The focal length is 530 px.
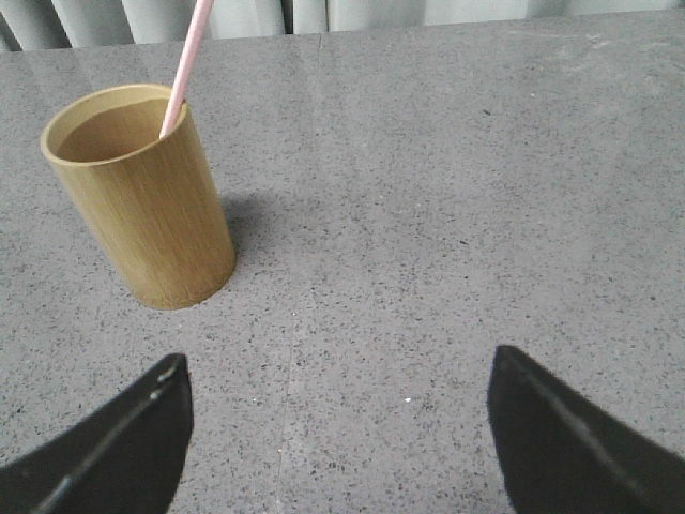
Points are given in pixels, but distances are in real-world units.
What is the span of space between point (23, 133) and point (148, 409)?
55.0cm

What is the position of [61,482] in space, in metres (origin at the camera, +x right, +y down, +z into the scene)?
(-0.035, 0.030, 0.067)

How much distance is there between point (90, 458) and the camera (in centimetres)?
7.3

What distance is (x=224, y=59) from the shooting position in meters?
0.61

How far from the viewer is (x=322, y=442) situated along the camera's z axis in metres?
0.29

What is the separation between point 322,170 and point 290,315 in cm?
15.5

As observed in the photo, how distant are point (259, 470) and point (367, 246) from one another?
0.17 m

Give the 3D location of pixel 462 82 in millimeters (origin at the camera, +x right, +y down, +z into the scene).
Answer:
(126, -164, 538)

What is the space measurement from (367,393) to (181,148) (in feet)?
0.58

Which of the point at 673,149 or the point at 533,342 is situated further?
the point at 673,149

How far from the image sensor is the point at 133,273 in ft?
1.10

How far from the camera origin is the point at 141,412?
0.09m

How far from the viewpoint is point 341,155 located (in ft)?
1.54

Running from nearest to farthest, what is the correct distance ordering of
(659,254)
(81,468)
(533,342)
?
(81,468), (533,342), (659,254)

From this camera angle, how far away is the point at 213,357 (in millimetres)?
336

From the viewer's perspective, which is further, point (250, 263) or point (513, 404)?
point (250, 263)

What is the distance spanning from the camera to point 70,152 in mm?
308

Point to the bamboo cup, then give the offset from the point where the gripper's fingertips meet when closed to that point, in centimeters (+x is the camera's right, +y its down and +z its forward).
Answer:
(145, 197), offset (-10.9, -5.8, 17.3)
